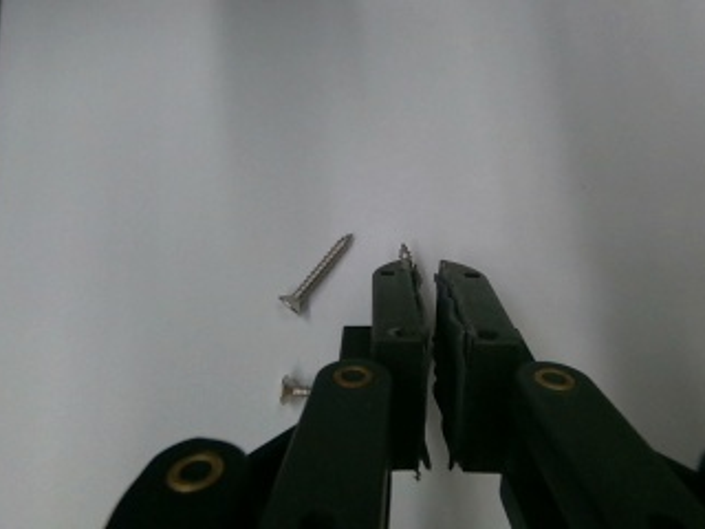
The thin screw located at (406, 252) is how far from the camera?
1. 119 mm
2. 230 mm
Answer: 1
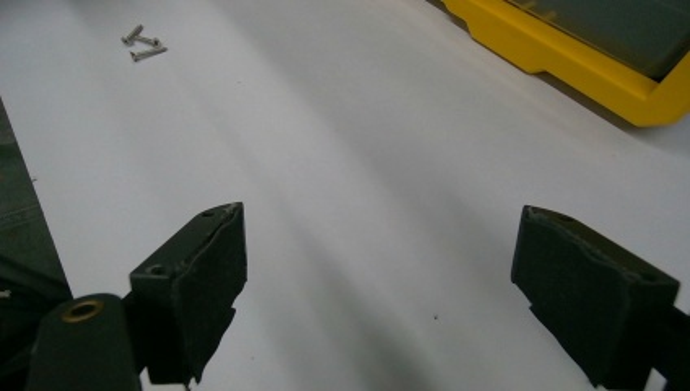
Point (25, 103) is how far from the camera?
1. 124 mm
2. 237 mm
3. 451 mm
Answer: 2
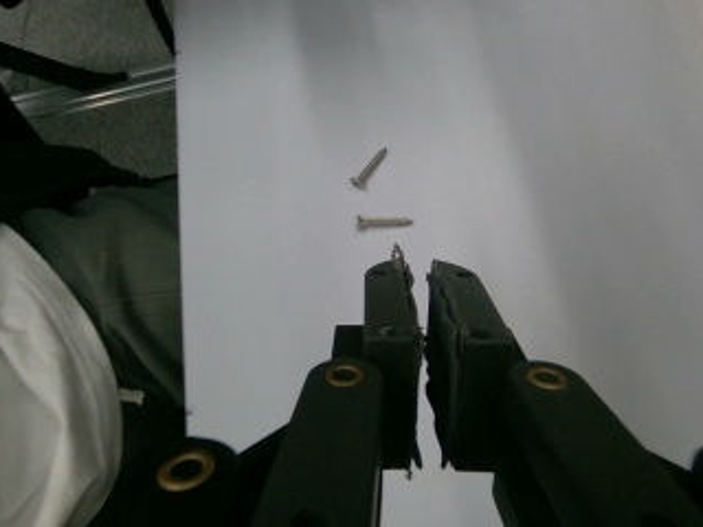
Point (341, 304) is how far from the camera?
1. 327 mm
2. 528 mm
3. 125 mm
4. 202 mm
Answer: 4
